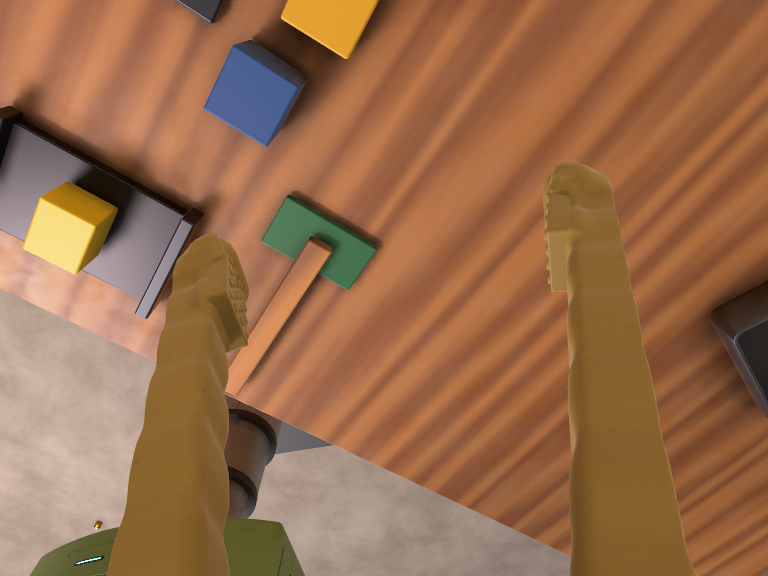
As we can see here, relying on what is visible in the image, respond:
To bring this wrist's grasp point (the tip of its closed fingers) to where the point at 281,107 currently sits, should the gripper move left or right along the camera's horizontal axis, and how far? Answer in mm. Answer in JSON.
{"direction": "left", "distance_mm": 73}

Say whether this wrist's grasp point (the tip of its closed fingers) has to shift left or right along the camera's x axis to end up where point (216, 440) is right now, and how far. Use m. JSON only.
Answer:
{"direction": "left", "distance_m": 0.033}

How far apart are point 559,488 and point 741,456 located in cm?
20.1

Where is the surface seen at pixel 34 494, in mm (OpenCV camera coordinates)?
(-1243, 735, 1905)

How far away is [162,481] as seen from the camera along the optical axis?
0.085m

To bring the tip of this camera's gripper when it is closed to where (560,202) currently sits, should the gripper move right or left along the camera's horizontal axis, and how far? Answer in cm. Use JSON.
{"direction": "right", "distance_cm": 4.6}

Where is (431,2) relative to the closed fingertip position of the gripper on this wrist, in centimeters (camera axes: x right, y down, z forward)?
(3.3, -18.8, 21.3)

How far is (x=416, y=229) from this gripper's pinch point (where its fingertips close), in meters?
0.300

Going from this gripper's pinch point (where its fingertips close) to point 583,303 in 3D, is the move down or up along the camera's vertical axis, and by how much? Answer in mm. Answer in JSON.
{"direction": "down", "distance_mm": 20}

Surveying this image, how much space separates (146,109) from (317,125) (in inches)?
5.31

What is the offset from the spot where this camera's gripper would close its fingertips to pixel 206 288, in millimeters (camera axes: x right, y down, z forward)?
(-49, 17, -30)

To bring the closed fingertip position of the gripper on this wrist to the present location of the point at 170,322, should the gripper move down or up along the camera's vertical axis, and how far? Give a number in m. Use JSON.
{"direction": "down", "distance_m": 0.026}

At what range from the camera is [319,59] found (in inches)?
15.91

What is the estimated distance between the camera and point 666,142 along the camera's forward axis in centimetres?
43.2

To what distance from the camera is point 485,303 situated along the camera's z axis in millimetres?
504

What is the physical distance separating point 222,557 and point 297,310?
433 millimetres

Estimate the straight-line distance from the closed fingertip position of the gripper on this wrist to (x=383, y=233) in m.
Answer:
0.300

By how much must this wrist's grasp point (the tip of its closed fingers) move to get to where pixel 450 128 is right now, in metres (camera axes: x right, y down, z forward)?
(0.052, -0.110, 0.255)

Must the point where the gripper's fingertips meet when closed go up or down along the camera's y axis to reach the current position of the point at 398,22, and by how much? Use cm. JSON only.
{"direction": "up", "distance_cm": 17.7}

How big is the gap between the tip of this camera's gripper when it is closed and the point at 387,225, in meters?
0.297
